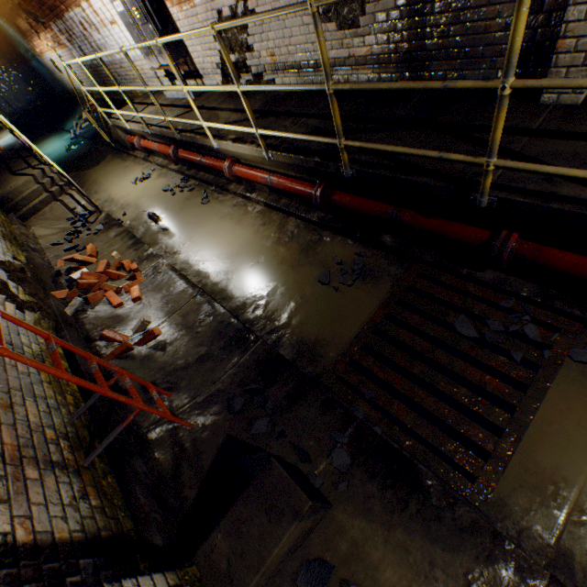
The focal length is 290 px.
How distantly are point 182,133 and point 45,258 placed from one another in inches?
127

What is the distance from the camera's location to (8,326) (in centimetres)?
266

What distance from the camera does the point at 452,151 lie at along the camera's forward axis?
8.21 feet

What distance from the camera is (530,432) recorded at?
205 cm

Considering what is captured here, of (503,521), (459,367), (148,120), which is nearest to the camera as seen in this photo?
(503,521)

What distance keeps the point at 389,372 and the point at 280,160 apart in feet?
8.94

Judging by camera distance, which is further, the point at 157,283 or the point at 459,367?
the point at 157,283

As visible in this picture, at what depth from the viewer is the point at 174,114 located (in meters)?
5.84

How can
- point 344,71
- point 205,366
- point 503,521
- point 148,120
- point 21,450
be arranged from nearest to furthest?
1. point 21,450
2. point 503,521
3. point 205,366
4. point 344,71
5. point 148,120

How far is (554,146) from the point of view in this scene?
217cm

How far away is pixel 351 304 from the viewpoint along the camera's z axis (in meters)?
3.13

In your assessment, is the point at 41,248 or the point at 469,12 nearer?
the point at 469,12

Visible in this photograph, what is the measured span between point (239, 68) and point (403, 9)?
3004 millimetres

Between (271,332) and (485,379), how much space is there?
2012mm

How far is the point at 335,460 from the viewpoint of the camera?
84.9 inches

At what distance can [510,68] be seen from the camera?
1508mm

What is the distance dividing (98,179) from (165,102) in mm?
3126

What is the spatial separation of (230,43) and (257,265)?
12.0 feet

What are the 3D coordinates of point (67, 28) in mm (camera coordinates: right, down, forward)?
(-6487, -7593, 8422)

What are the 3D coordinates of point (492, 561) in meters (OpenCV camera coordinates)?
(1.13, 1.53, 1.67)

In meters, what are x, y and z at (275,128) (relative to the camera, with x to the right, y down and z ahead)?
(-0.24, -2.20, 3.92)

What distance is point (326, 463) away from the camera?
86.9 inches

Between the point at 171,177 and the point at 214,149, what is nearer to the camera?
the point at 214,149
